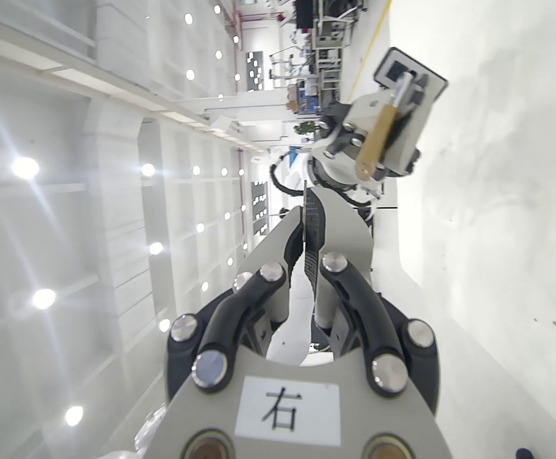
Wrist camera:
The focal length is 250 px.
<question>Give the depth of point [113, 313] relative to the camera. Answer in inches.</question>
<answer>It's roughly 127.8 inches from the lens.</answer>
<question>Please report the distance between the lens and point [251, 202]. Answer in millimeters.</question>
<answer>Depth: 6554 millimeters.</answer>
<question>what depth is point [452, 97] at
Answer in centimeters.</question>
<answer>27.7 centimeters, roughly.</answer>
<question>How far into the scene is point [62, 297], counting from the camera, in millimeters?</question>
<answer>Its depth is about 2657 millimeters.</answer>
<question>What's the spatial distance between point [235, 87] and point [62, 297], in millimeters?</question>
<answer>That's roughly 5624 millimeters.</answer>
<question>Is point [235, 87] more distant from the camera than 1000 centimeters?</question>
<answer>nope</answer>
